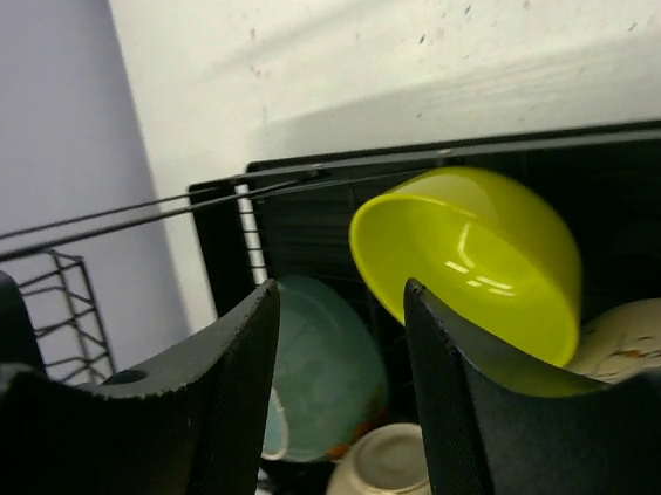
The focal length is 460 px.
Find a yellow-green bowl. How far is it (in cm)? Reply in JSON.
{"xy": [443, 248], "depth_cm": 24.7}
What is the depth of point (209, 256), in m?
0.403
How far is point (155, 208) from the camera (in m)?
0.712
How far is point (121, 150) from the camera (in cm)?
68.9
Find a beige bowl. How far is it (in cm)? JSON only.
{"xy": [640, 336], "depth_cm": 19.0}
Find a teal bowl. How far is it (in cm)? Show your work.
Position in the image: (328, 396)
Endpoints: (322, 459), (337, 294)
Span in the image = √((337 - 322)² + (459 - 294)²) = 166 px
Actual span ≈ 11.6 cm
Depth = focal length · actual span / span in the image = 460 · 11.6 / 166 = 32.1 cm
